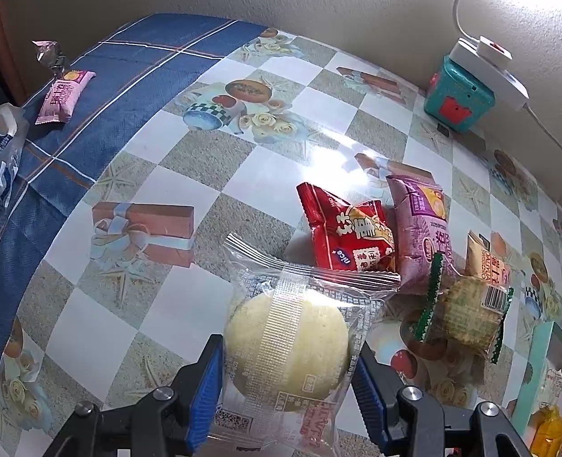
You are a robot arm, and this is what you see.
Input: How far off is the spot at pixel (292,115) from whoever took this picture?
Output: 26.7 cm
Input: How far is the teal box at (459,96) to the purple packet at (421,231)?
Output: 22.8 cm
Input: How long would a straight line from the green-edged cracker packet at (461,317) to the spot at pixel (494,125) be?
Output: 36.2 cm
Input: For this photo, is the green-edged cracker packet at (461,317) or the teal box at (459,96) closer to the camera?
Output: The green-edged cracker packet
